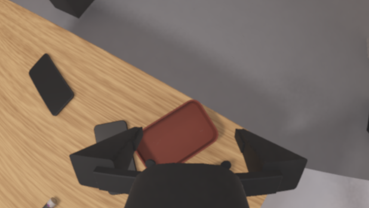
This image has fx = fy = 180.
<question>If you stretched a string from pixel (350, 175) straight to pixel (124, 34), how long would it be in cm? Use a full sentence.</question>
<answer>The distance from pixel (350, 175) to pixel (124, 34) is 252.7 cm.</answer>
<question>The battery near (49, 205) — depth in cm? Use a full sentence.</question>
<answer>The camera's distance to the battery near (49, 205) comes out to 27.8 cm.</answer>
<question>Distance of the tray near (178, 135) from camera < 50 cm?</question>
<answer>Yep</answer>
<question>For the log: distance between the tray near (178, 135) and the phone near (50, 85) in cm? Use a full sentence.</question>
<answer>Measured in 3D, the distance from the tray near (178, 135) to the phone near (50, 85) is 29.9 cm.</answer>
<question>Need depth of the phone near (50, 85) from the camera. Give it in cm. Use a full sentence.</question>
<answer>The phone near (50, 85) is at a depth of 32.6 cm.</answer>
